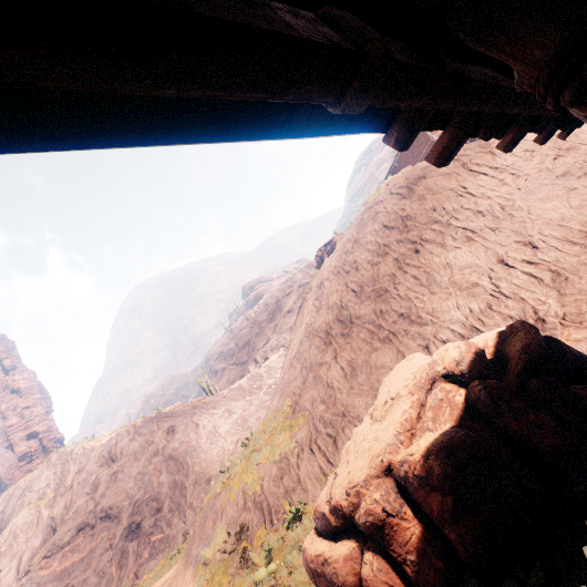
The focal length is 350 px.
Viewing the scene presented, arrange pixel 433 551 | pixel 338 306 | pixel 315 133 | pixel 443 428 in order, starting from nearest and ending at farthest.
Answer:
pixel 315 133 → pixel 433 551 → pixel 443 428 → pixel 338 306

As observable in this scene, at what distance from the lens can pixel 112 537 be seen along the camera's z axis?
23106 mm

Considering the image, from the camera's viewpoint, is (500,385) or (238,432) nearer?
(500,385)

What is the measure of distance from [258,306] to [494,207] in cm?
5238

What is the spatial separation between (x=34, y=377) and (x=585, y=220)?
75.4m

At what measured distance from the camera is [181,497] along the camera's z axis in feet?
79.8

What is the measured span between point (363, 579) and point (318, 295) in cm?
1511

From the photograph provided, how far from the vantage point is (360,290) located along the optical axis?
1562 centimetres

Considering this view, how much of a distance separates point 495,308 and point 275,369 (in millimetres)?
35985

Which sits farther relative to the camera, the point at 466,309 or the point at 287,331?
the point at 287,331

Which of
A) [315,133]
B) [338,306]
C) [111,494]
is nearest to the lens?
[315,133]

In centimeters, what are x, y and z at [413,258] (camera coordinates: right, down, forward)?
(452, -136, 1374)

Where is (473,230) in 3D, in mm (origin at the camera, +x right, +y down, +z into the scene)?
(6067, -2157, 12354)

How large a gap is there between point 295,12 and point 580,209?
12.8 meters

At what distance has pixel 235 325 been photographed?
215 ft

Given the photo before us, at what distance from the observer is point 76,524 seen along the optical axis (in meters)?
24.7

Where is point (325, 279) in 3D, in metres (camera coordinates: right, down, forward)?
(1.62, -0.77, 18.83)

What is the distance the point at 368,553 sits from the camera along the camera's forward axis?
4315 mm

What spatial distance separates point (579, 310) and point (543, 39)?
10.1 m

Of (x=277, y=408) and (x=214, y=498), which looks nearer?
(x=214, y=498)

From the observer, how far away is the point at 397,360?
40.0ft

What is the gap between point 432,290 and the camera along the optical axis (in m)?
12.5

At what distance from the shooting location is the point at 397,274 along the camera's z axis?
1413cm
